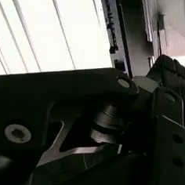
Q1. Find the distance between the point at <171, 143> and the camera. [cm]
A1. 8.8 cm.

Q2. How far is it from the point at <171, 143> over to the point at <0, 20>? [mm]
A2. 293 mm.

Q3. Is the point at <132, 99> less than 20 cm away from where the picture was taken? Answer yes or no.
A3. Yes.

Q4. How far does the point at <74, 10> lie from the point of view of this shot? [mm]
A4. 323 mm.

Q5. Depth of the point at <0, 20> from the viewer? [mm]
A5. 342 mm.

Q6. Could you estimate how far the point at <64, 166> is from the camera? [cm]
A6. 156.6 cm.

